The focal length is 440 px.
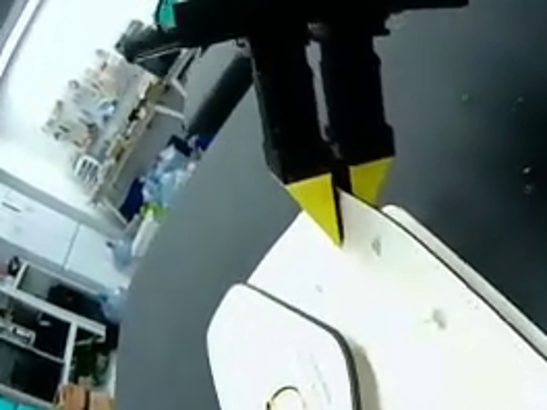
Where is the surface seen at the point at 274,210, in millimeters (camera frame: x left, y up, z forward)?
(-1, -4, 380)

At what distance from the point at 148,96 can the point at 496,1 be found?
4754 mm

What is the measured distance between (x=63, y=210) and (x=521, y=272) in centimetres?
526.4

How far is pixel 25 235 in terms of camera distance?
4.097m

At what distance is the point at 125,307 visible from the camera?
2.501ft

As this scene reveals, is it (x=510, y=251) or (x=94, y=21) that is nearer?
(x=510, y=251)

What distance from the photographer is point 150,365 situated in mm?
493

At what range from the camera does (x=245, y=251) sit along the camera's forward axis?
391 mm

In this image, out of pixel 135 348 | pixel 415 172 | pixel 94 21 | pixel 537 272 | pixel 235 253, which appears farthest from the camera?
pixel 94 21

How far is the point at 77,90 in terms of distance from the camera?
4868 mm

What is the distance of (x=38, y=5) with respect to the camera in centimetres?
440.7

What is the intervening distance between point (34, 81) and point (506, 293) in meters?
5.811

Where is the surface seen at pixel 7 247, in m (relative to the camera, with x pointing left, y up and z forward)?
(2.727, -0.280, 3.855)

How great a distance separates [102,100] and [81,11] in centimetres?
114.8

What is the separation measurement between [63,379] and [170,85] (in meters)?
3.101

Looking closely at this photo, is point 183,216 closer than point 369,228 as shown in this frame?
No

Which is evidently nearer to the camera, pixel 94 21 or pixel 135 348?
pixel 135 348

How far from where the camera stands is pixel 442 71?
10.72 inches

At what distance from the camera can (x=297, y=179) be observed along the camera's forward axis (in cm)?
17.7

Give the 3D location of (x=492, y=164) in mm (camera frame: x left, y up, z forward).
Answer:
(-105, 23, 195)

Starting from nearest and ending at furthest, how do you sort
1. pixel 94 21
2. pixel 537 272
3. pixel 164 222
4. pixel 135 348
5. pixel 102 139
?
pixel 537 272, pixel 135 348, pixel 164 222, pixel 94 21, pixel 102 139

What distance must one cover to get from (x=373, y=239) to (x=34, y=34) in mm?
5765

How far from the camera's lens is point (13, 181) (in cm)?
455.8
